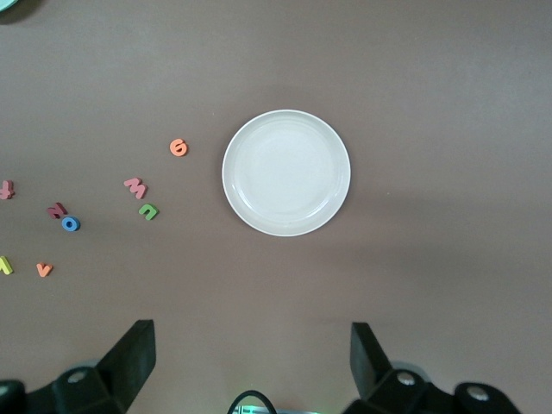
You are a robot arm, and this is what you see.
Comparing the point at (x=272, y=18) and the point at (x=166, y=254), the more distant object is the point at (x=166, y=254).
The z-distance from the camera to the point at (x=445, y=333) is 61.8 centimetres.
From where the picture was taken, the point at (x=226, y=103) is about 51.4 centimetres away.
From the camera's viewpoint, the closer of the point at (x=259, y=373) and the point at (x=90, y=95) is the point at (x=90, y=95).
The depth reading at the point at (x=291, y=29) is 48.4 centimetres.
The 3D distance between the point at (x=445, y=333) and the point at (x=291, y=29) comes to 58.9 centimetres.
